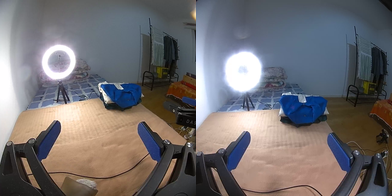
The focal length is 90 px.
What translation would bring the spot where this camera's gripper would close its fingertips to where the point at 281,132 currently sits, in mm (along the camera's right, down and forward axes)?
(-63, 157, 376)

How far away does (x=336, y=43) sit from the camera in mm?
1697

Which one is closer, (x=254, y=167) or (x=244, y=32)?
(x=254, y=167)

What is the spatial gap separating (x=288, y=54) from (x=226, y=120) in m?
1.53

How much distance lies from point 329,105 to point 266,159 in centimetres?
152.4

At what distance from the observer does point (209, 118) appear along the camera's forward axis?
536 millimetres

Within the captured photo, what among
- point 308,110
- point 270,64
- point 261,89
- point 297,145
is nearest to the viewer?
point 297,145

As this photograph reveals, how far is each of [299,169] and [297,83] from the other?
1.69 m

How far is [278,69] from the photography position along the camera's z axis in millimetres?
1240

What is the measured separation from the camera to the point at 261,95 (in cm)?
109.1

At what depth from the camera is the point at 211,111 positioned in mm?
641

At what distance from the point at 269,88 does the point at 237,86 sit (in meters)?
0.60

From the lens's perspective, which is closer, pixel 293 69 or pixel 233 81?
pixel 233 81

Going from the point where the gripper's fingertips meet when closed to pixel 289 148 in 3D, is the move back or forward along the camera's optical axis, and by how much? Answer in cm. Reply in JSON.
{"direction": "forward", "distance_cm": 27.0}

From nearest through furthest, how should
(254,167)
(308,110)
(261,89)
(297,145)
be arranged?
(254,167) < (297,145) < (308,110) < (261,89)

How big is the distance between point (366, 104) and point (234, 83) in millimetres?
2537

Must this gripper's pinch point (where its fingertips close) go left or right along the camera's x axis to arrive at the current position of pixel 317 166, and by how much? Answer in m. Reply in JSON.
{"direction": "right", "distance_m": 0.118}

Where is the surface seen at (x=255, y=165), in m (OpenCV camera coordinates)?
(-0.158, 0.290, 0.292)

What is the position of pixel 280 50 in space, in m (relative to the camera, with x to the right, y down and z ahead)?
(-0.237, -0.907, 1.587)

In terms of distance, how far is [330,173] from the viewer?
0.906 ft

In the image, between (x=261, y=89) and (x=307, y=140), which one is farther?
(x=261, y=89)

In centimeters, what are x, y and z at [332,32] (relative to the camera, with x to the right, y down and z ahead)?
(89.6, -148.4, 157.3)

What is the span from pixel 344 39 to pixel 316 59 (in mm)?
985

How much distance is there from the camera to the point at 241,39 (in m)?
1.22

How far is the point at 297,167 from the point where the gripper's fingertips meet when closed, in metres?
0.31

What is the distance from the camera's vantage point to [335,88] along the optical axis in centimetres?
211.7

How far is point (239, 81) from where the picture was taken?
0.70 metres
